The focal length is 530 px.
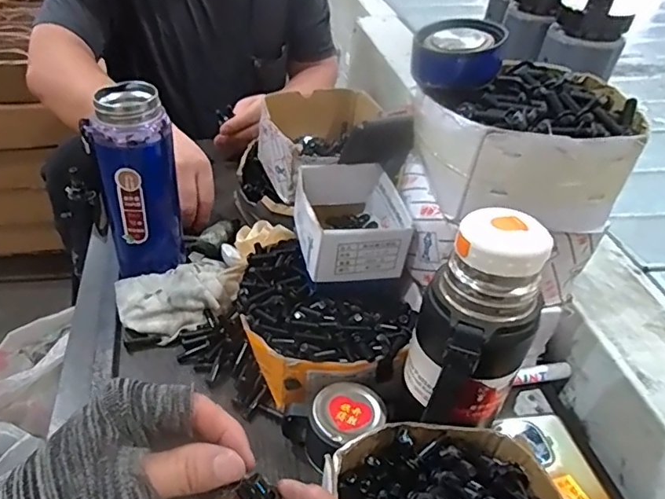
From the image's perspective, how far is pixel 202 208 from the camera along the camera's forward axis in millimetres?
676

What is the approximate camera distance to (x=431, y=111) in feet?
1.453

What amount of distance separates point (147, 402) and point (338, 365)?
0.217 metres

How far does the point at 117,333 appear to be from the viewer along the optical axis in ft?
1.751

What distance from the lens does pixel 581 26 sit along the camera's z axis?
59.7 centimetres

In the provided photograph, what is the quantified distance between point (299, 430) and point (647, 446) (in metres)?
0.284

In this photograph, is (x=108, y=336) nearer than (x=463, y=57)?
No

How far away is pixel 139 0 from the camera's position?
2.902ft

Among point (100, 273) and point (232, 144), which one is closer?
point (100, 273)

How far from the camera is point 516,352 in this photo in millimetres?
379

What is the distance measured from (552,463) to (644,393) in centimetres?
9.4

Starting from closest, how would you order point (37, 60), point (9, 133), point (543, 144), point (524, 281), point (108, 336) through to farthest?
1. point (524, 281)
2. point (543, 144)
3. point (108, 336)
4. point (37, 60)
5. point (9, 133)

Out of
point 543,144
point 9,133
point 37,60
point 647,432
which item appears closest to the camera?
point 543,144

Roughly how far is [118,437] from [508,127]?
1.083ft

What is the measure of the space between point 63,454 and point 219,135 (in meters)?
0.652

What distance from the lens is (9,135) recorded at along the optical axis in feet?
4.162

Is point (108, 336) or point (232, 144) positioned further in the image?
point (232, 144)

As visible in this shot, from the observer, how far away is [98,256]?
0.619 metres

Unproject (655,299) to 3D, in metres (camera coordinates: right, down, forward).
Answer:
(0.313, 0.053, 0.571)

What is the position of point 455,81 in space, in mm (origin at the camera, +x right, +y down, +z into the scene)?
(94, -131, 452)

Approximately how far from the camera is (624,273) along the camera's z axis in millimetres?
600

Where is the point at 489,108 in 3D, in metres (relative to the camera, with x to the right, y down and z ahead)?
(0.114, -0.103, 0.429)

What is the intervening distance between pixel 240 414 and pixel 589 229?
13.04 inches
